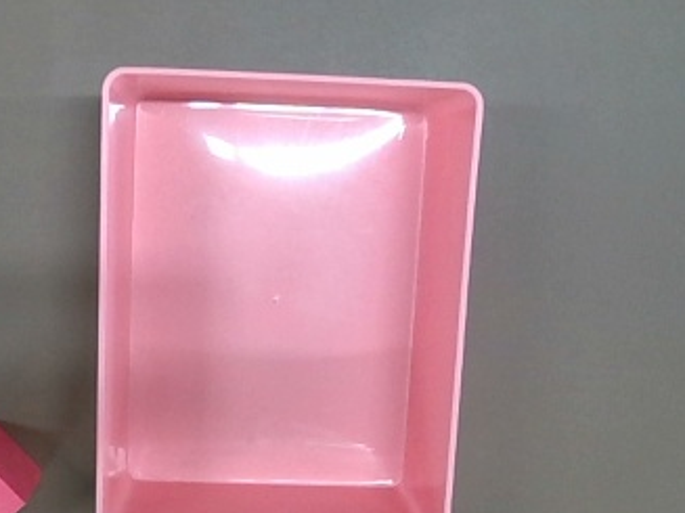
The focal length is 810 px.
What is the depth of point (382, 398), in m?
0.64
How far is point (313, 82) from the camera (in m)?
0.52
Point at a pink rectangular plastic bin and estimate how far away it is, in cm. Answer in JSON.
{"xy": [290, 212], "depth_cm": 61.3}
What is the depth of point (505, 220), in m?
0.62
